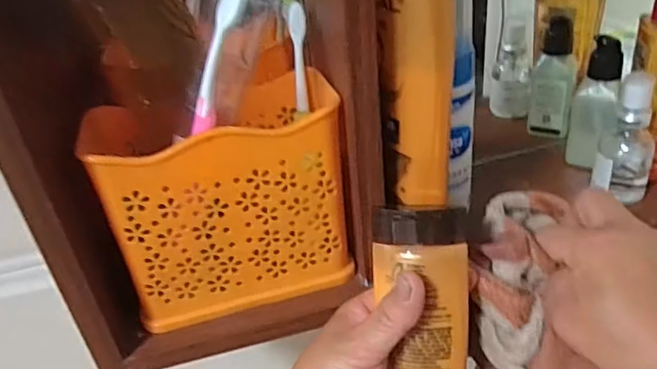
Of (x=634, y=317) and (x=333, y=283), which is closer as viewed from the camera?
(x=634, y=317)

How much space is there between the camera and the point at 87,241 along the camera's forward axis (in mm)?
279

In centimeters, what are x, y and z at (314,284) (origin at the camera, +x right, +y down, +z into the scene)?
(-0.9, 6.2, 34.6)

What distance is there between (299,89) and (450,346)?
16.9 centimetres

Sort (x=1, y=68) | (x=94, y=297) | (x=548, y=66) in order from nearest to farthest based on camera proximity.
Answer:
(x=1, y=68)
(x=94, y=297)
(x=548, y=66)

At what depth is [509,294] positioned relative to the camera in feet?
1.00

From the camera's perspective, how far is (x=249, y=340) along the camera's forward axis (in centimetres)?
33.3

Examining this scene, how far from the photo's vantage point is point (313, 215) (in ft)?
1.04

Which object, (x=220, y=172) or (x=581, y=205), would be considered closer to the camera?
(x=220, y=172)

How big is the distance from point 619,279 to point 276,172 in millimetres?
177

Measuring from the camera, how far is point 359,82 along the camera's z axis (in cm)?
27.5

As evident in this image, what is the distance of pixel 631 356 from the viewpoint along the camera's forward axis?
0.26m

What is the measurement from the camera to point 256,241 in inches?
12.47

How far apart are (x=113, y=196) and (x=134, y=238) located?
0.03 meters

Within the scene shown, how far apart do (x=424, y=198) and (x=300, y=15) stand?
128mm

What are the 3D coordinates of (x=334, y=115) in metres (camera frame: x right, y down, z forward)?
(0.003, -0.036, 0.293)

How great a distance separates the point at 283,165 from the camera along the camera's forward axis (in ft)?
0.97

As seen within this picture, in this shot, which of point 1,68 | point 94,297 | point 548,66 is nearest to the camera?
point 1,68

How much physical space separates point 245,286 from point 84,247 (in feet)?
0.31

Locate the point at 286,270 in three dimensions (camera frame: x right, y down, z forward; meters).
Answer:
(-0.025, 0.051, 0.335)

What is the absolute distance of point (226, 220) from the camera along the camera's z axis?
0.30 metres

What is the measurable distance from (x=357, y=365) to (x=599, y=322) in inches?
4.65

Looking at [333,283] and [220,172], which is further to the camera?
[333,283]
